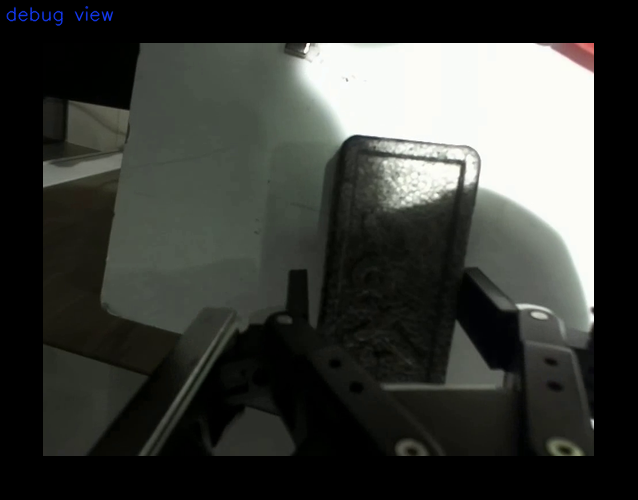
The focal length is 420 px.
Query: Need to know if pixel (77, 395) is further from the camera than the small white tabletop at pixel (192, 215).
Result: yes
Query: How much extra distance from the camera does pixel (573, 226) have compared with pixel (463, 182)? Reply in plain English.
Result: The offset in depth of pixel (573, 226) relative to pixel (463, 182) is 2.4 centimeters.
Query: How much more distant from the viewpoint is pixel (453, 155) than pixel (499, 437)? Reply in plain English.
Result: Along the optical axis, pixel (453, 155) is offset behind pixel (499, 437) by 7.2 centimeters.
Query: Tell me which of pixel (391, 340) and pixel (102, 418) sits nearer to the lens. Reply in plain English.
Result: For pixel (391, 340) versus pixel (102, 418), closer to the camera is pixel (391, 340).
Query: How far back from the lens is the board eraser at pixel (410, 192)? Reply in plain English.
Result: The board eraser at pixel (410, 192) lies at roughly 15.8 centimeters from the camera.
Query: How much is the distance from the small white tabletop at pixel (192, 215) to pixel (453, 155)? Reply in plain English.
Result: Between the small white tabletop at pixel (192, 215) and pixel (453, 155), the distance is 11.7 centimeters.
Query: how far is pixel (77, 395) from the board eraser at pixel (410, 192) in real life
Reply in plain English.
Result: The estimated distance from pixel (77, 395) to the board eraser at pixel (410, 192) is 34.8 centimeters.
